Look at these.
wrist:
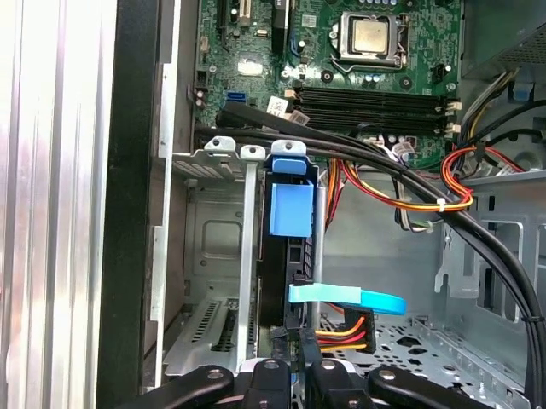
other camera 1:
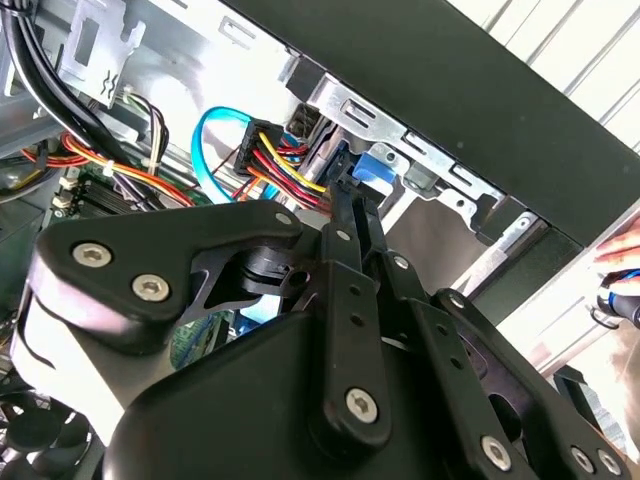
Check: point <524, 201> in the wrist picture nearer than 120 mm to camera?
No
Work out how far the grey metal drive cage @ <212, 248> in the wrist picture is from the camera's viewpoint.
321 mm
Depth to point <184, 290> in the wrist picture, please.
314 mm
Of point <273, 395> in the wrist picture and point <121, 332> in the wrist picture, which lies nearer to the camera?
Point <273, 395> in the wrist picture
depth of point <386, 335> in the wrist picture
297 mm
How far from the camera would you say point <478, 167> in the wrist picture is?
318 mm
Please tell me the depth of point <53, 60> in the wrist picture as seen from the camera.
322 mm
